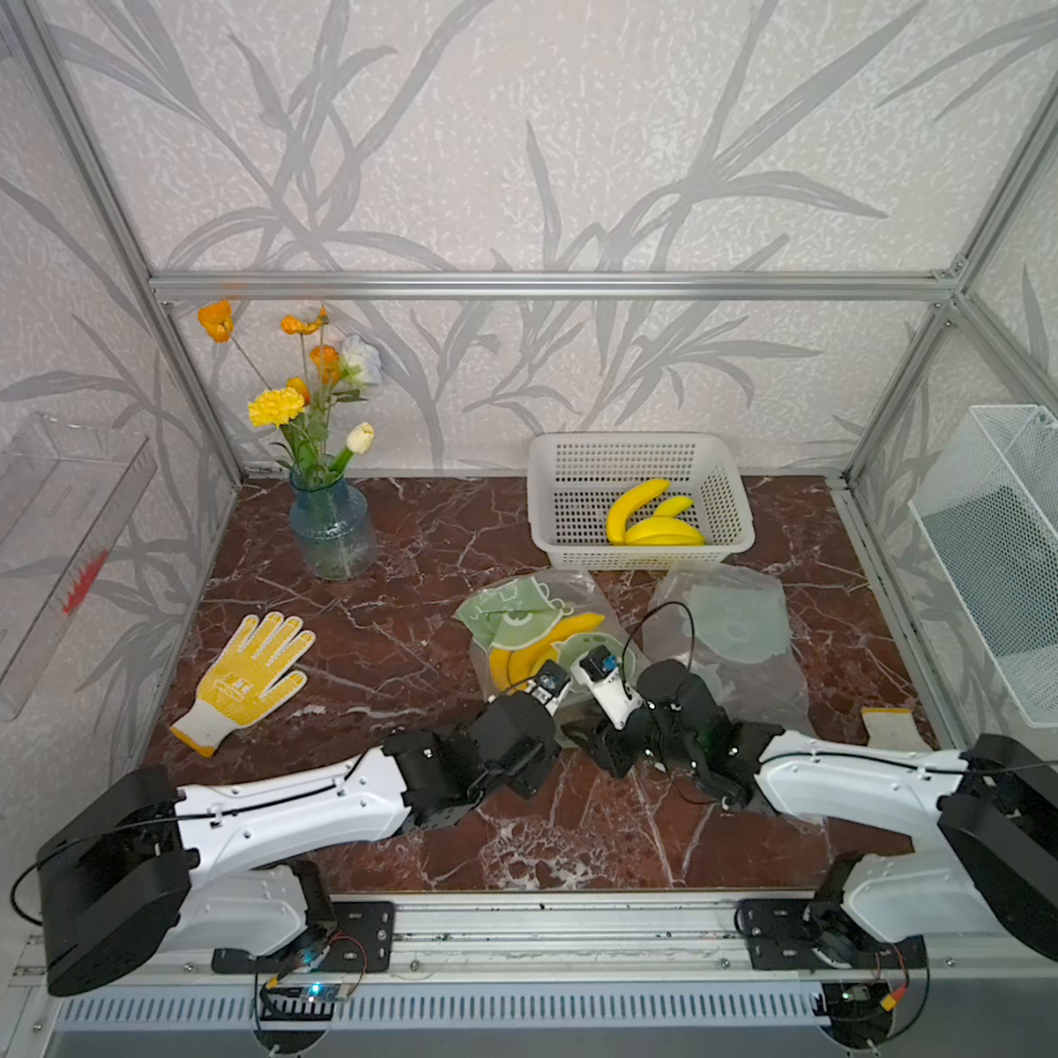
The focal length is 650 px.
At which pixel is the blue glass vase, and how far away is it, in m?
(334, 530), 1.003 m
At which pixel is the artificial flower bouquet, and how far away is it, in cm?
(315, 448), 97.4 cm
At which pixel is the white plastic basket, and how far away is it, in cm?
(577, 477), 120.0 cm
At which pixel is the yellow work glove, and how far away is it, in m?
(252, 676), 0.959 m
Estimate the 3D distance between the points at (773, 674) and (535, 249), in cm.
71.7
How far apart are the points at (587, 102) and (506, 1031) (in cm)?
107.9
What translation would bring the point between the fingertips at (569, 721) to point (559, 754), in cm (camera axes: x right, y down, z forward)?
-2.1, -0.4, -13.5
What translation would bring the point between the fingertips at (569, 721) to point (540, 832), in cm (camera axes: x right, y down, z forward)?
-3.9, 13.5, -2.4
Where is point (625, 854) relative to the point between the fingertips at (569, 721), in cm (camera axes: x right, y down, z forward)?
6.7, 15.5, -4.1
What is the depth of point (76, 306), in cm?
83.8
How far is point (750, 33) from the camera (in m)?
0.750
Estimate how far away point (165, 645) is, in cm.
104.7
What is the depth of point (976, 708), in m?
0.959
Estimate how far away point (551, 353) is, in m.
1.086
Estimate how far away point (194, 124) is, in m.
0.810
